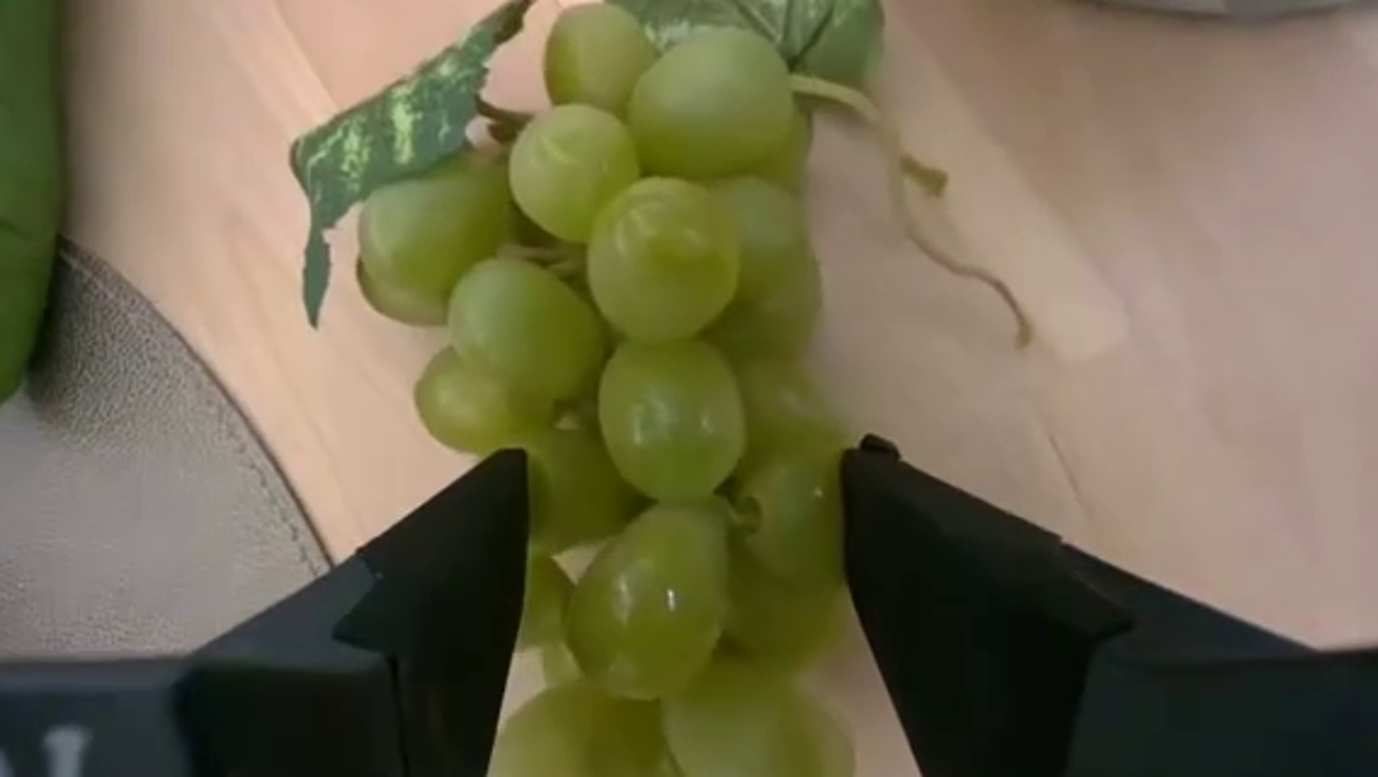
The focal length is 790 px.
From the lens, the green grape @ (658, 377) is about 92 millimeters away.
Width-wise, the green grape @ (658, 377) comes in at 17 millimeters.
